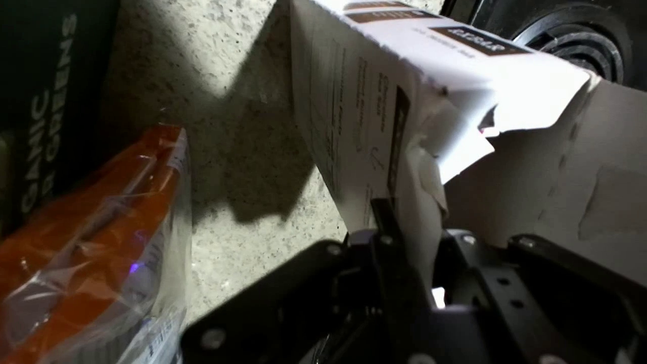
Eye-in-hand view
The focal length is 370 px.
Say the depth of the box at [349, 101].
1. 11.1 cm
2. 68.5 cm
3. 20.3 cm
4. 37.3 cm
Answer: 3
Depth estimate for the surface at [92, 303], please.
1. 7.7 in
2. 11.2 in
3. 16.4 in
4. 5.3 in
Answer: 1
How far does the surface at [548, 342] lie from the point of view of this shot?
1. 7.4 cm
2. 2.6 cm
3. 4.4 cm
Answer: 1
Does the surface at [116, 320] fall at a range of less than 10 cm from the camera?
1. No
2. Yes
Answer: 1
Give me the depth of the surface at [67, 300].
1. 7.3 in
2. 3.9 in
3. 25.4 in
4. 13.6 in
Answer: 1
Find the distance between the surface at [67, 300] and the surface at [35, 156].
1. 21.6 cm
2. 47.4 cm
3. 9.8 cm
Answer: 3
